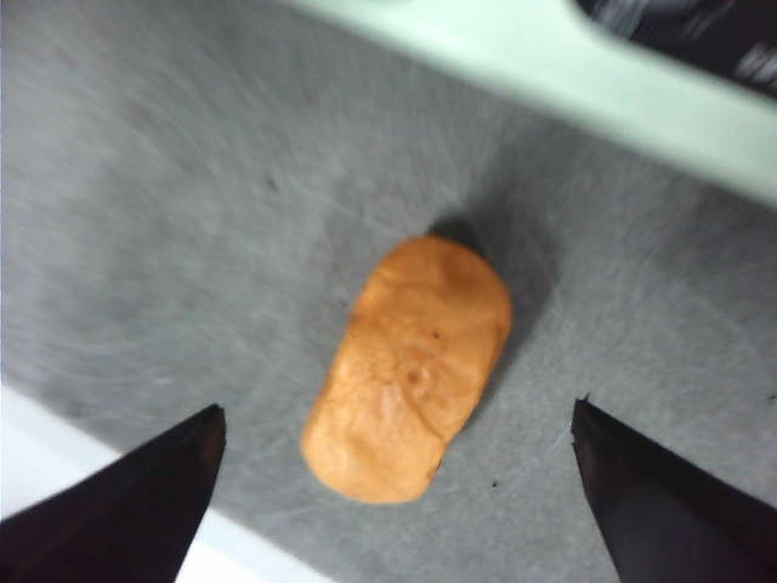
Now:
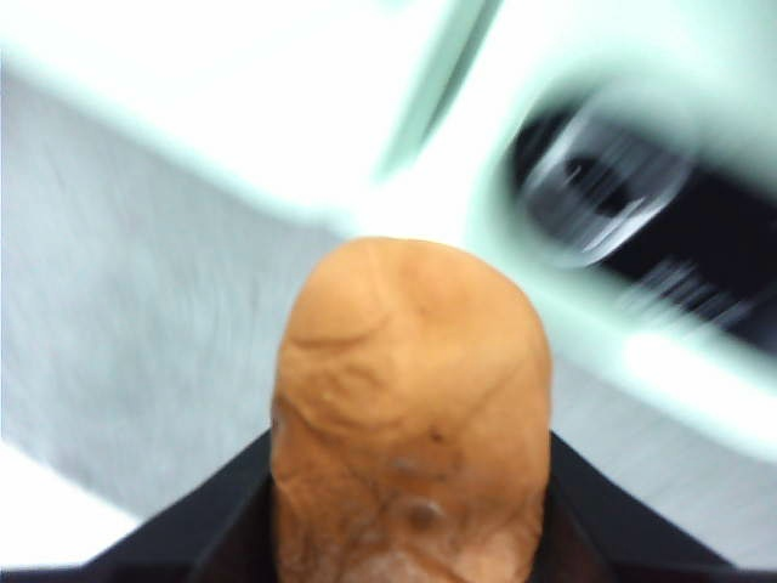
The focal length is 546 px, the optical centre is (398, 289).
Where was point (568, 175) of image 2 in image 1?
out of view
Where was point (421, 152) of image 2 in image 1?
out of view
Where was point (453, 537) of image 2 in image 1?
moved
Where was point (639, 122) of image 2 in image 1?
out of view
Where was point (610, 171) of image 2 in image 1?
out of view
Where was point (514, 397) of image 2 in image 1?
moved
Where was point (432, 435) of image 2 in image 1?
moved
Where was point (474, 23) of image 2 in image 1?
out of view
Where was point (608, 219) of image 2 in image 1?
out of view
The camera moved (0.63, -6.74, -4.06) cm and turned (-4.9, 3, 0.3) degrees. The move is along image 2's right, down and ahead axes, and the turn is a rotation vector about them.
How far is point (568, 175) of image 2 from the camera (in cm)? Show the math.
In image 1: out of view, so can't triangulate
Depth by eye ≈ 16.0 cm
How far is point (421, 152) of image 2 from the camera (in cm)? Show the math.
In image 1: out of view, so can't triangulate
Depth by eye ≈ 16.6 cm
